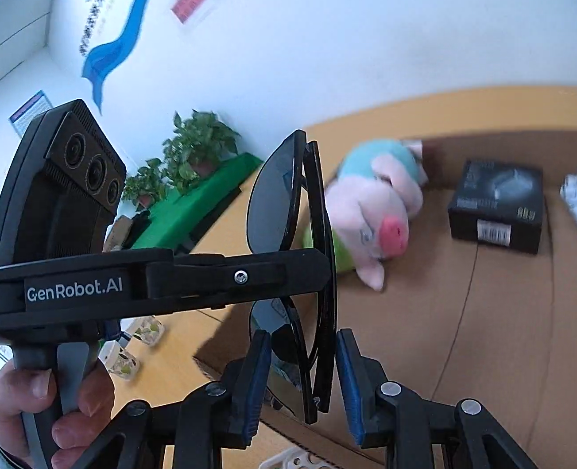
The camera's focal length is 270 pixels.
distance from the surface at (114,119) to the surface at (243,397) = 229.7 cm
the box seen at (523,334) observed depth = 15.2 cm
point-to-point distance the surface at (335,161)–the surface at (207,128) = 79.3 cm
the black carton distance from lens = 20.5 cm
